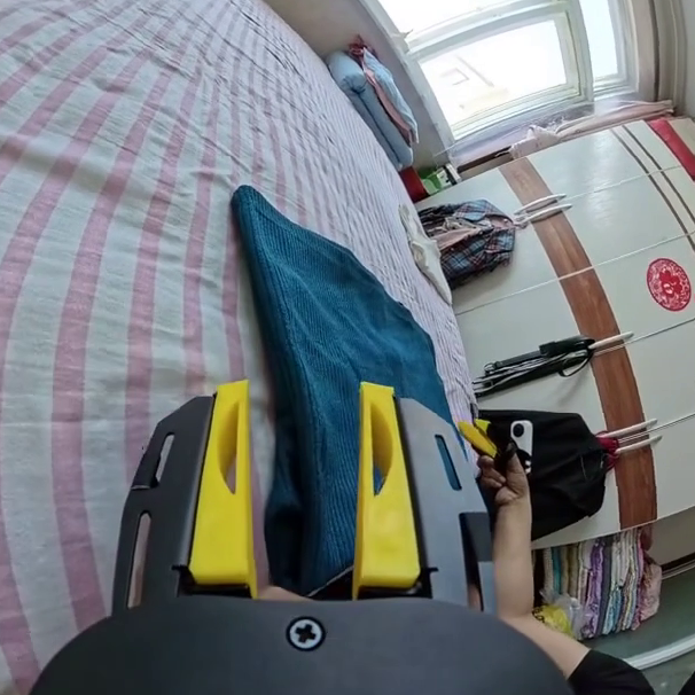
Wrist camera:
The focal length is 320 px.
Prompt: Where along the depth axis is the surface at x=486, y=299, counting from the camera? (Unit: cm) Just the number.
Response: 270.5

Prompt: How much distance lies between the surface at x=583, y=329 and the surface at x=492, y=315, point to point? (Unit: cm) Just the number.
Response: 76.9

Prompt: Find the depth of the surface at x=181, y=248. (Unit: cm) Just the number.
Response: 28.3

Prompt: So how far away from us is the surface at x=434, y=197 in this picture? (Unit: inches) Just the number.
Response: 123.7

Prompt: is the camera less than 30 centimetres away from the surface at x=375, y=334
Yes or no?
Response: no

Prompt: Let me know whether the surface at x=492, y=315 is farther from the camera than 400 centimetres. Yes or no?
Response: no

